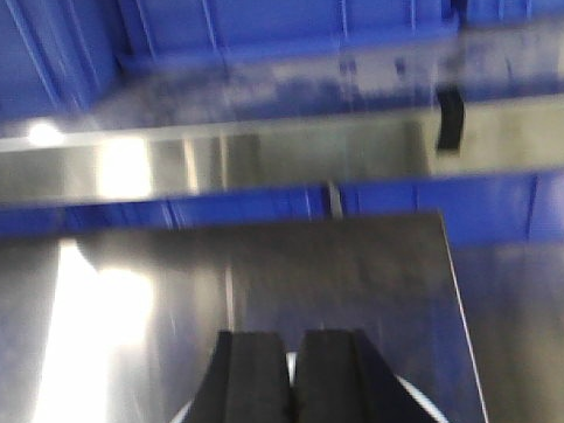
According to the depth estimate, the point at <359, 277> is 45.1cm from the camera.
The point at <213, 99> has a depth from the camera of 51.4cm.
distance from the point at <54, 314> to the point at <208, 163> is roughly 17.2cm
